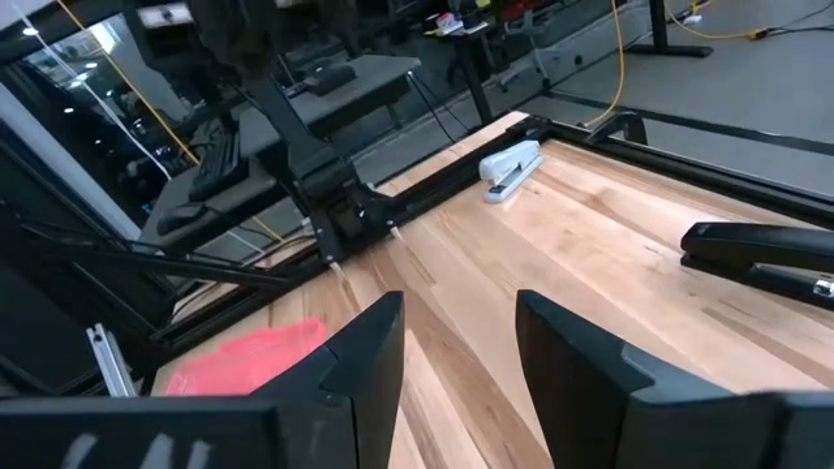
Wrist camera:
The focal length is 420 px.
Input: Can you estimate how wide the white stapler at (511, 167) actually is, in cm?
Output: 5.5 centimetres
